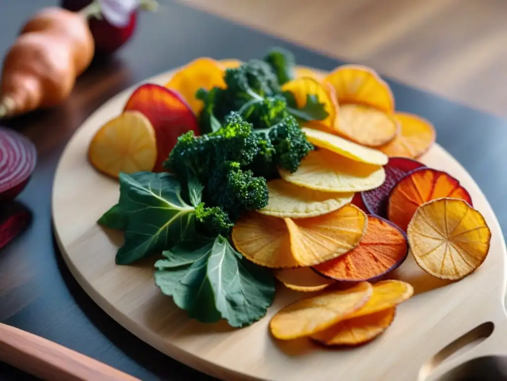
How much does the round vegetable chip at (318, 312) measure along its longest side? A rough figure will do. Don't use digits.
Forty-nine millimetres
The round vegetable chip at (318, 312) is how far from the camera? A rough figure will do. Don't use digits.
Four hundred twenty-one millimetres
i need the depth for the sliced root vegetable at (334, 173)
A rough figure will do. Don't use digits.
Four hundred sixty-eight millimetres
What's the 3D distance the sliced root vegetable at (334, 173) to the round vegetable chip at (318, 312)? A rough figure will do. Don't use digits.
Eighty millimetres
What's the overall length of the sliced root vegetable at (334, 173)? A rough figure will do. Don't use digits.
Fifty-four millimetres
